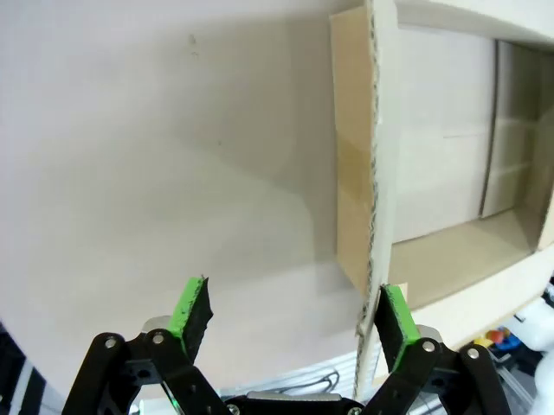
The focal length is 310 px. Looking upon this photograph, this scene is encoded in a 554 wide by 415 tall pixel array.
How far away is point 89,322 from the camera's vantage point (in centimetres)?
30.2

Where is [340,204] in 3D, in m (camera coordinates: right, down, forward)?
(0.062, -0.007, 0.305)

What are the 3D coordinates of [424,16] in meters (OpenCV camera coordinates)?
(0.115, -0.152, 0.193)

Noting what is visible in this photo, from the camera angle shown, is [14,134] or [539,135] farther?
[539,135]

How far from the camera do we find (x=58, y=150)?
22.5 cm

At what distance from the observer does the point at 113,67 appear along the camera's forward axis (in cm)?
21.2

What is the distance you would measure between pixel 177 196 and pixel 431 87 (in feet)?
0.886

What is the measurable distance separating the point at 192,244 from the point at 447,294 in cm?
25.1

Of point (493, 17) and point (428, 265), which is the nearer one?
point (493, 17)

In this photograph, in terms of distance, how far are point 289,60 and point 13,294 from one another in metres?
0.388

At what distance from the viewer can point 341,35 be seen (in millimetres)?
219

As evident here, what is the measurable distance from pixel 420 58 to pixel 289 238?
225 mm

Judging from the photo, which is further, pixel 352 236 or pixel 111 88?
pixel 352 236

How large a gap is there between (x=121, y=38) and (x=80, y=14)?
0.047 metres

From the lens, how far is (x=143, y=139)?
24.4cm

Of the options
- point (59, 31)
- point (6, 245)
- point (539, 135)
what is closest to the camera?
point (59, 31)

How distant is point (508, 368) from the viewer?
2.508ft

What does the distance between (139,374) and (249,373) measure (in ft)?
1.127

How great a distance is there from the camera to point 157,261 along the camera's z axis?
0.960 ft

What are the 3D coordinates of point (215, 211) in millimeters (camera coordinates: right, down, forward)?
(-57, 0, 286)

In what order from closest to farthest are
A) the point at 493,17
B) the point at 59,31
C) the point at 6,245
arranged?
the point at 493,17 < the point at 59,31 < the point at 6,245

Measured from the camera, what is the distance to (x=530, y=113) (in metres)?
0.322

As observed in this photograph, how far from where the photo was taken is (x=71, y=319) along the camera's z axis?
29.5cm
